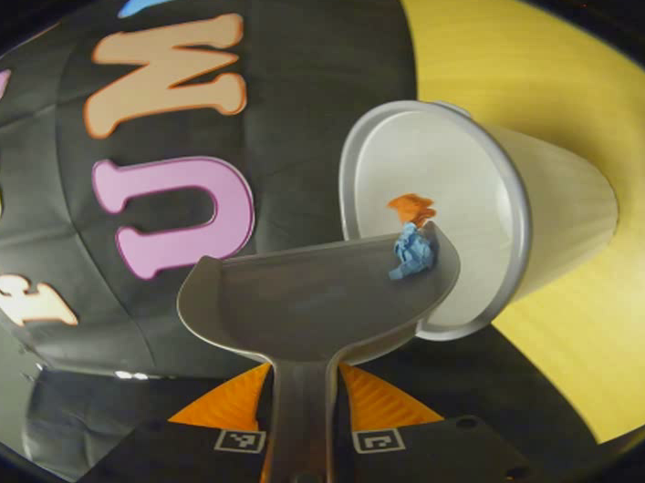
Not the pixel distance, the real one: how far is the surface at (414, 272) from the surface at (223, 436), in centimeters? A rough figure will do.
roughly 16 cm
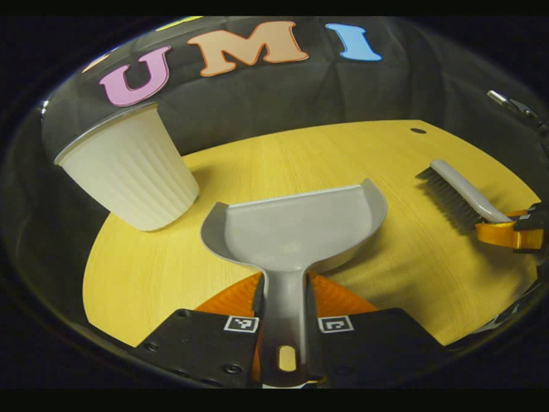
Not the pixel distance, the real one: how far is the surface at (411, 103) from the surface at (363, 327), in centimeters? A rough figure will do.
roughly 75 cm
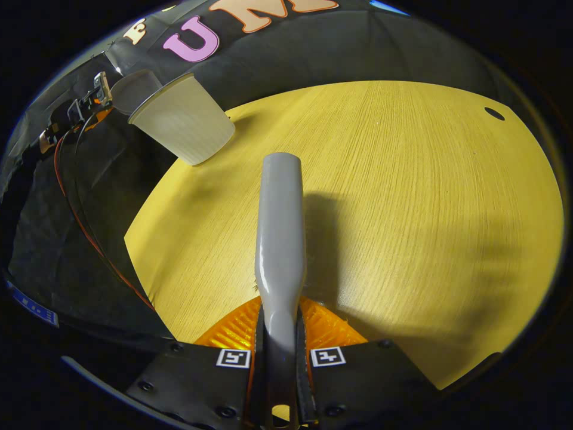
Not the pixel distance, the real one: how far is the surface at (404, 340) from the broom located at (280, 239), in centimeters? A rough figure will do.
roughly 14 cm
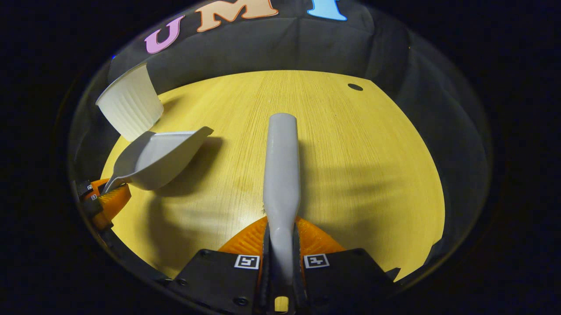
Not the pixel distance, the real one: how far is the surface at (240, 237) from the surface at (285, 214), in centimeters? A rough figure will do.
roughly 4 cm
